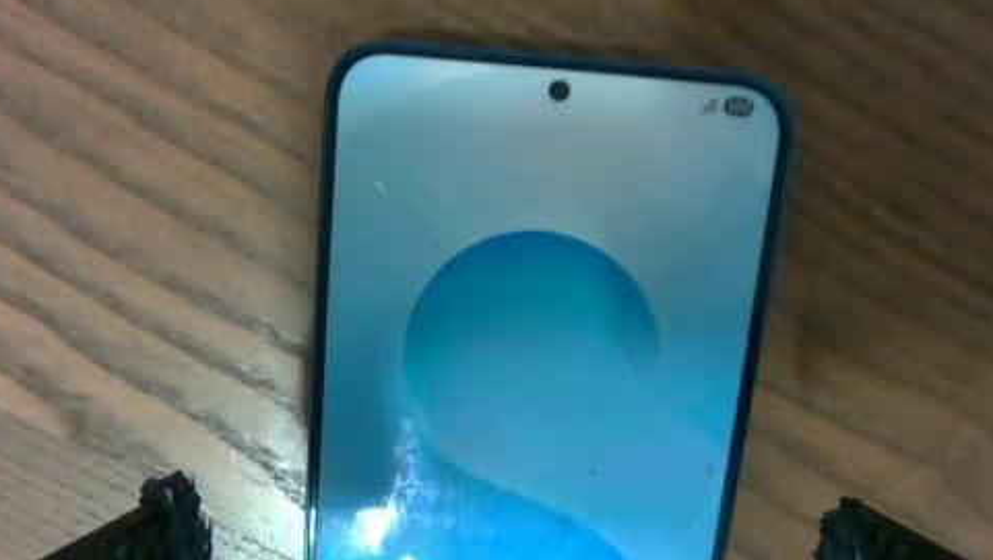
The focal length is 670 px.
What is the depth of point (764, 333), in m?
0.120
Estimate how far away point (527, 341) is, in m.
0.112
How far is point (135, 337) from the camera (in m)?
0.124
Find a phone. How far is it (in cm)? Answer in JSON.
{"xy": [550, 224], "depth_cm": 10.9}
